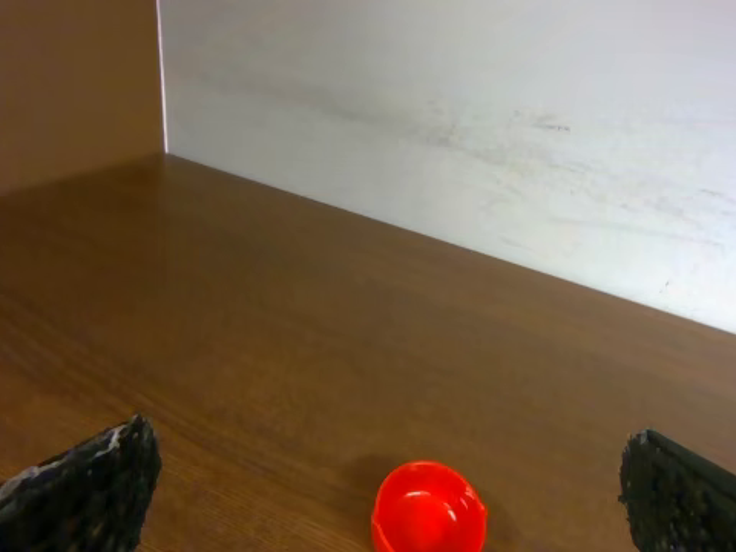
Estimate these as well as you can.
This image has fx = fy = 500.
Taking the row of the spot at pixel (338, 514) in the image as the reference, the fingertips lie above it.
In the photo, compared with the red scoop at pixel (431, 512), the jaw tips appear higher.
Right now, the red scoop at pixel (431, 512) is 209 mm from the gripper tips.
